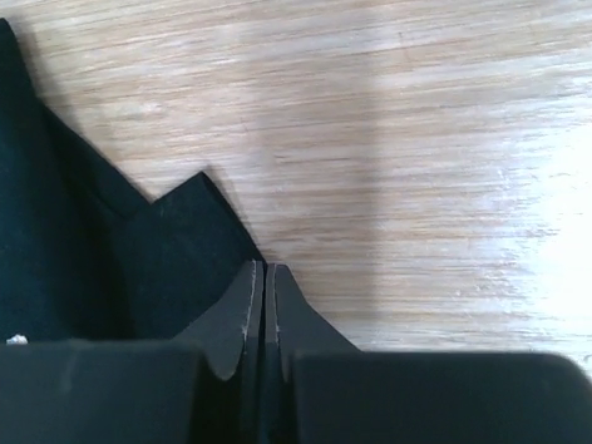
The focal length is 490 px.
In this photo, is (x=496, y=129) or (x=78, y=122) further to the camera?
(x=78, y=122)

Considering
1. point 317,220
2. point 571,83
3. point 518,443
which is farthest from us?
point 317,220

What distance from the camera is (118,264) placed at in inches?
6.34

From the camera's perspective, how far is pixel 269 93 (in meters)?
0.137

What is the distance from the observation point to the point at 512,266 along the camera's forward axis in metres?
0.136

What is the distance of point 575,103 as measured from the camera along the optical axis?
121mm

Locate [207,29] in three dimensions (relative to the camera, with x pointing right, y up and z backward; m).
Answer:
(-0.025, 0.054, -0.135)

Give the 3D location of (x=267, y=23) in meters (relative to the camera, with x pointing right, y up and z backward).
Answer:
(-0.008, 0.054, -0.131)

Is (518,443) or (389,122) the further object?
(389,122)

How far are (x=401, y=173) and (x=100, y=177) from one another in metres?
0.093

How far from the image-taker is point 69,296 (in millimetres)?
152

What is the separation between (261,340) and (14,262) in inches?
4.08

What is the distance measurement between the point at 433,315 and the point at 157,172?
0.307 ft

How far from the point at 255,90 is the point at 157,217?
0.051 meters

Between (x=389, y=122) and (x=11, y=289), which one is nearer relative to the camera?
(x=389, y=122)

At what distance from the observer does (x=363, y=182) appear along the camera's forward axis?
0.138 m

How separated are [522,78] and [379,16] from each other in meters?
0.038

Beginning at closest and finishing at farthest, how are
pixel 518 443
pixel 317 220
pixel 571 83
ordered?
pixel 518 443, pixel 571 83, pixel 317 220

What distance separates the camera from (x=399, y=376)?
3.4cm

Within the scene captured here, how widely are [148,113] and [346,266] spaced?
0.247 feet

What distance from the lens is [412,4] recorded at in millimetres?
123

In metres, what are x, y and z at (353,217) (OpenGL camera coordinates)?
(0.016, 0.001, -0.141)

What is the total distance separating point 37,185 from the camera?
148mm
